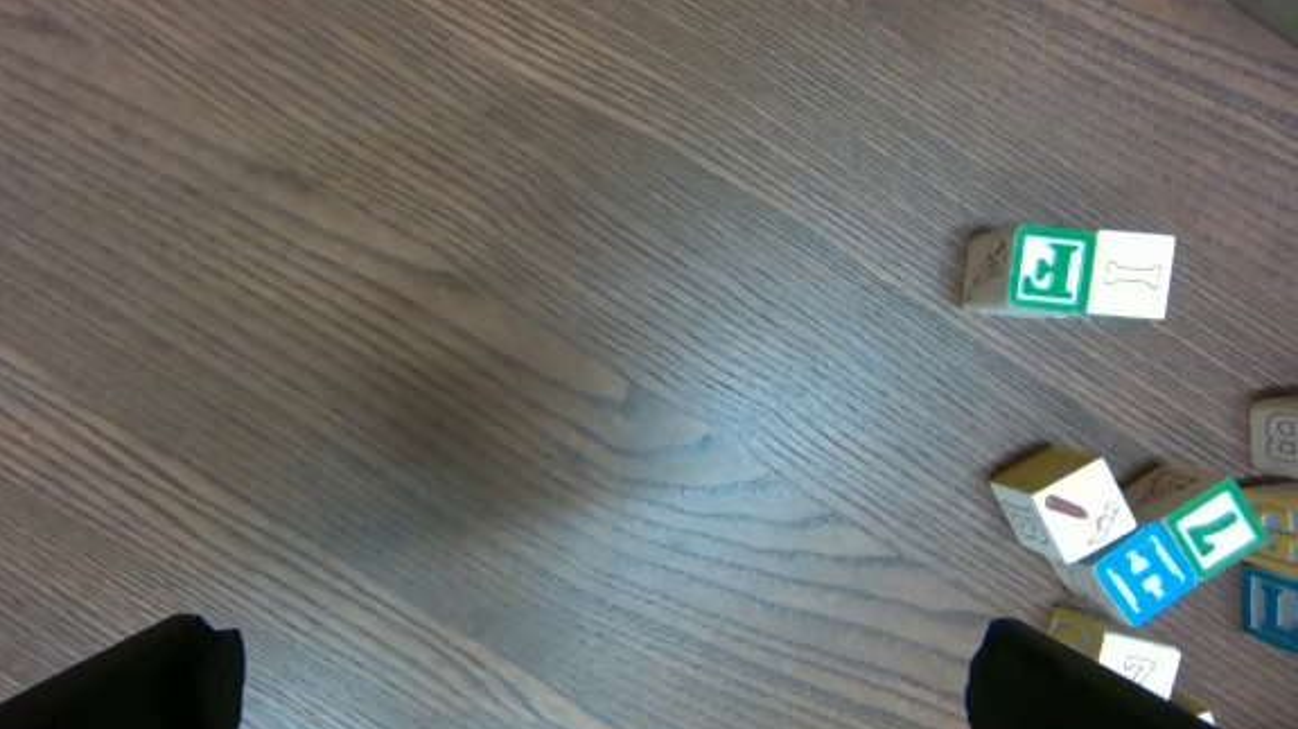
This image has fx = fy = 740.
If the T-lettered cube at pixel column 1059, row 493 swapped spots with whatever lies at the centre of the frame, would the centre item head left or right?
Right.
After rotating the image 180 degrees, would the T-lettered cube at pixel column 1059, row 493 be shown higher than the letter cube at pixel column 1044, row 271?
Yes.
With pixel rows counted downward from the top edge, which has the smaller row number, the letter cube at pixel column 1044, row 271 or the T-lettered cube at pixel column 1059, row 493?
The letter cube.
Sliding the camera sideways to get the letter cube at pixel column 1044, row 271 out of the shot quickest, which way should it move, left or right?
Left.
